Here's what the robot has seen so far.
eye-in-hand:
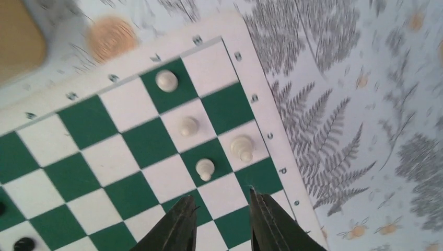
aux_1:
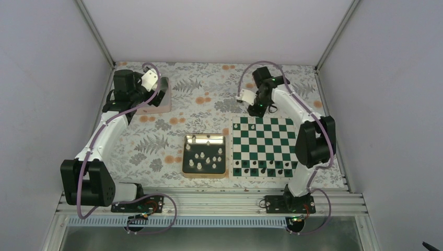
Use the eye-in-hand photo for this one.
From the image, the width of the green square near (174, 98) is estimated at 1.4 in.
